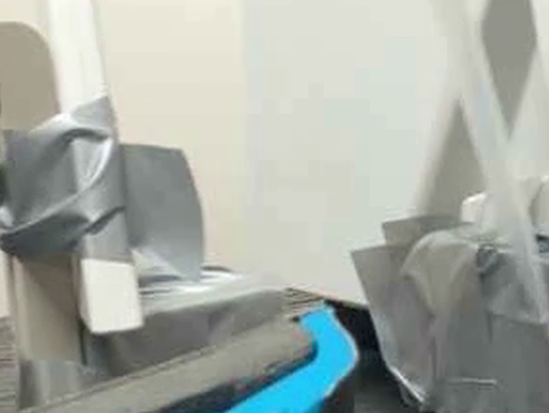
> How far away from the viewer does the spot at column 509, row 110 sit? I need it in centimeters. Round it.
55 cm
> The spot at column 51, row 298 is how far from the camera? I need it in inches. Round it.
14 in
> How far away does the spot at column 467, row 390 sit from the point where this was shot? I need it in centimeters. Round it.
49 cm
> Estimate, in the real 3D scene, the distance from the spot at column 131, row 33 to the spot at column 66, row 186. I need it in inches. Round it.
34 in
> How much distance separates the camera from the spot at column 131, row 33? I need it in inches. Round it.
46 in
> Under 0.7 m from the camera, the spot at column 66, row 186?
Yes
